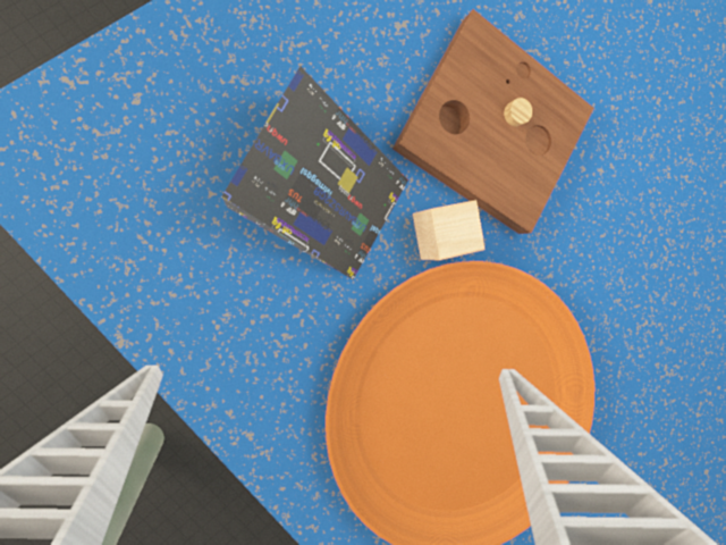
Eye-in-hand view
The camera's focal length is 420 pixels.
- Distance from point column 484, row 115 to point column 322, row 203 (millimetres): 163mm
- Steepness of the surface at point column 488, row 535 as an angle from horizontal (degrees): 29°
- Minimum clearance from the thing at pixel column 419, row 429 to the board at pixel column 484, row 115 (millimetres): 35mm
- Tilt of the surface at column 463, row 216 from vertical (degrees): 90°
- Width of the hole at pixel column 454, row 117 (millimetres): 28mm
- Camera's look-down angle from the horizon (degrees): 75°
